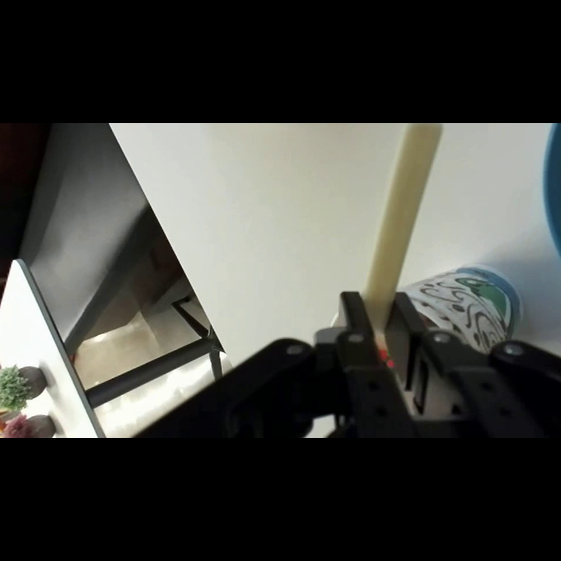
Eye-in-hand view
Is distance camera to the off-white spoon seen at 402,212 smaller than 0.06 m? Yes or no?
No.

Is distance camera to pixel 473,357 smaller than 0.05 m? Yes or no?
No.

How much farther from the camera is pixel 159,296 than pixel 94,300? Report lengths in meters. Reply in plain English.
Pixel 159,296 sits deeper in the scene than pixel 94,300, by 0.598 m.

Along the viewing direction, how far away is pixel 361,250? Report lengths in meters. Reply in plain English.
From the viewpoint of this photo, pixel 361,250 is 0.366 m away.

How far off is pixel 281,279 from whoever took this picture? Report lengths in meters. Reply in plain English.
Looking through the camera, pixel 281,279 is about 0.447 m away.

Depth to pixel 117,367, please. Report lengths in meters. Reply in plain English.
The range from the camera to pixel 117,367 is 2.826 m.

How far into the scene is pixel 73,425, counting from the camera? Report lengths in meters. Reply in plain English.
The camera is separated from pixel 73,425 by 1.153 m.

